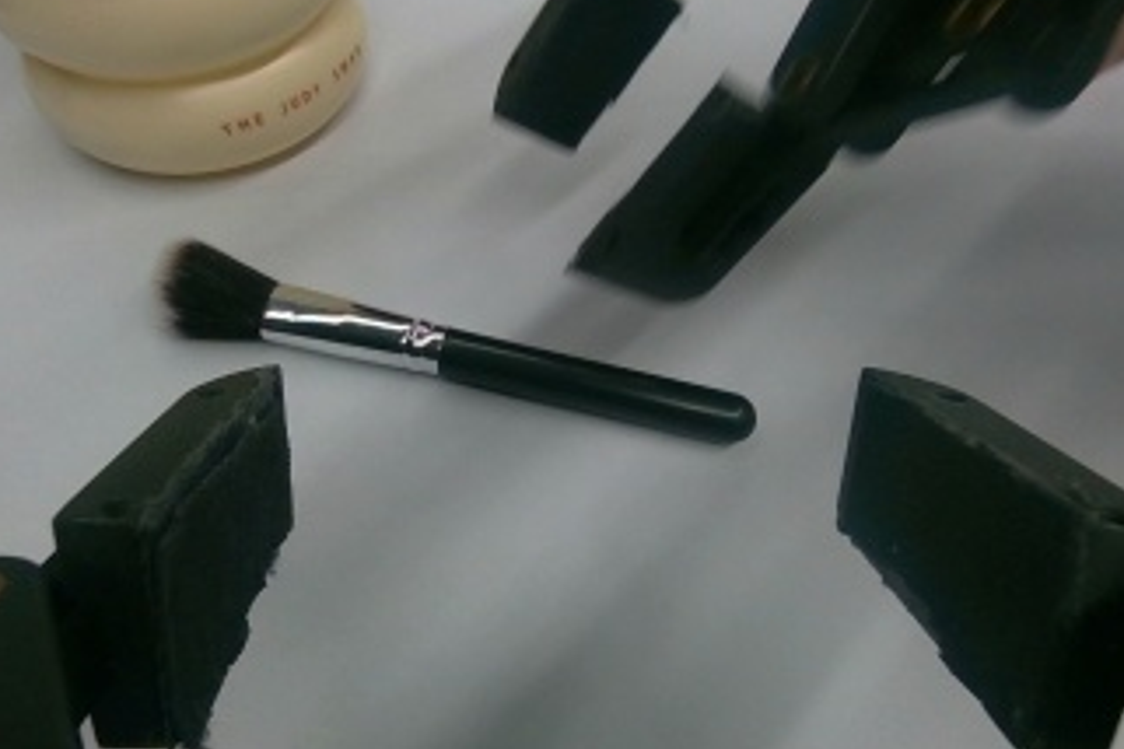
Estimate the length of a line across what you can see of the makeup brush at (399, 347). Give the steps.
Actual size ≈ 14.1 cm
Edges: (163, 280), (725, 440)
Size in pixels = √((725 − 163)² + (440 − 280)²) = 584 px
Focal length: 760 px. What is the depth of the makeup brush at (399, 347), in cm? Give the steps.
Distance from the camera = focal length × actual size ÷ size in pixels = 760 × 14.1 ÷ 584 = 18.3 cm
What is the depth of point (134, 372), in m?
0.19
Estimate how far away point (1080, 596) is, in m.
0.06
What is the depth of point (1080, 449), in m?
0.18
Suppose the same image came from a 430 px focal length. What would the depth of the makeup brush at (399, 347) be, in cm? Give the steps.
Distance from the camera = focal length × actual size ÷ size in pixels = 430 × 14.1 ÷ 584 = 10.4 cm
